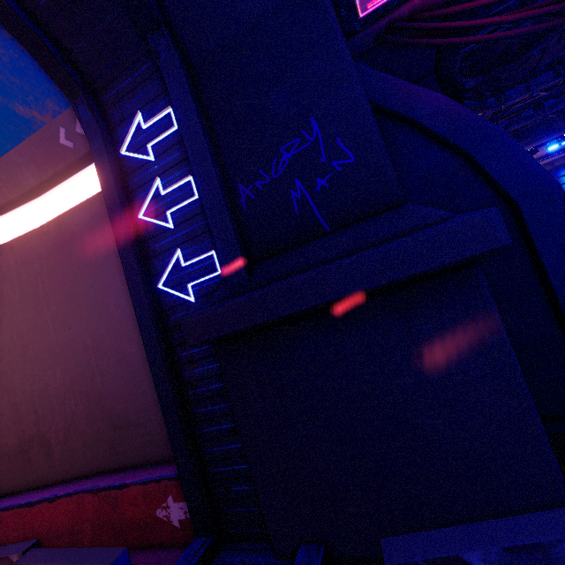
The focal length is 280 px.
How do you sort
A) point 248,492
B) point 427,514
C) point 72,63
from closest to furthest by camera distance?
point 427,514 < point 248,492 < point 72,63

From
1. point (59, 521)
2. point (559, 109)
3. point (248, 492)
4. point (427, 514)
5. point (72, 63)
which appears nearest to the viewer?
point (427, 514)

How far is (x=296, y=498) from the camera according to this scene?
418 cm

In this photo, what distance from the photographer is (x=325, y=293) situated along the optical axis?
369 centimetres

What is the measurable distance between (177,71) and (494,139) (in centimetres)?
598

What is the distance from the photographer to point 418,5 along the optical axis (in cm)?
546

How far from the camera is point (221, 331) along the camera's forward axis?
4246 millimetres

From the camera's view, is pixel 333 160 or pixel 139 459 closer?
pixel 333 160

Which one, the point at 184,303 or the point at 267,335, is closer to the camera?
the point at 267,335

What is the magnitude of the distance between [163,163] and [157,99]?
4.12 feet

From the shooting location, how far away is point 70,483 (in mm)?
6762

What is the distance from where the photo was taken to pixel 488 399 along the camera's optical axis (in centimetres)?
332

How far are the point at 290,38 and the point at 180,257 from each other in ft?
13.3

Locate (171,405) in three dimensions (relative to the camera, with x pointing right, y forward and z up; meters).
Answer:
(-2.01, 5.14, -2.24)

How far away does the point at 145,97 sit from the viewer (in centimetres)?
548

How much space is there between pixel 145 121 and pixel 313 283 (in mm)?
4782

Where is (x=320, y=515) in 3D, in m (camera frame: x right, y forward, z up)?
(0.55, 4.05, -3.34)

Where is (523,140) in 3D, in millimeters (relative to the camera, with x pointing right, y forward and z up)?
(17548, 20531, 10298)

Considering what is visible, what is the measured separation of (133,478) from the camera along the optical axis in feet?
19.3

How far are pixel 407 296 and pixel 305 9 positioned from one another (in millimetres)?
4701

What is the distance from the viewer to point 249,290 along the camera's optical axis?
441cm

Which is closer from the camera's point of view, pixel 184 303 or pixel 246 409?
pixel 246 409

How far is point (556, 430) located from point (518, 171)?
187 inches
